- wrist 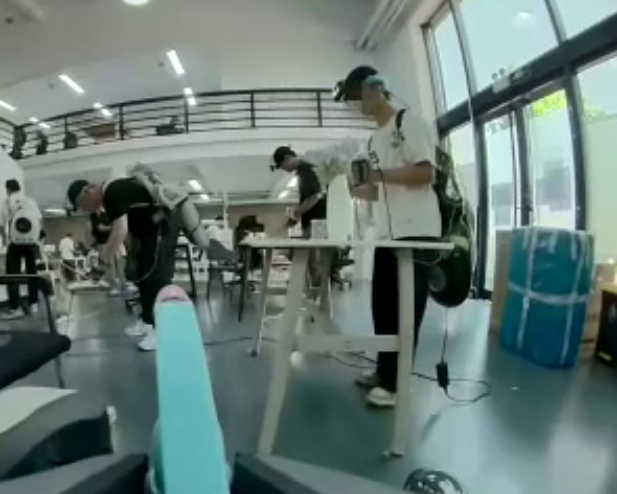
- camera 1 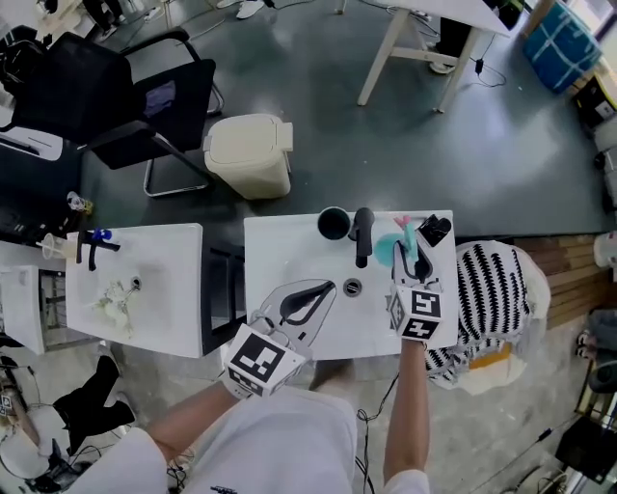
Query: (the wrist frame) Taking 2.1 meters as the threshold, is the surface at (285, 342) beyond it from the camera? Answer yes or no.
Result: no
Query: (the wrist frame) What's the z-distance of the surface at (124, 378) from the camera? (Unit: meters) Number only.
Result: 1.38
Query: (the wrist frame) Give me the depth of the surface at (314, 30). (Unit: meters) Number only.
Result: 5.72
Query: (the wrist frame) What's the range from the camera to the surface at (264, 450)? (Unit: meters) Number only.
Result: 0.93
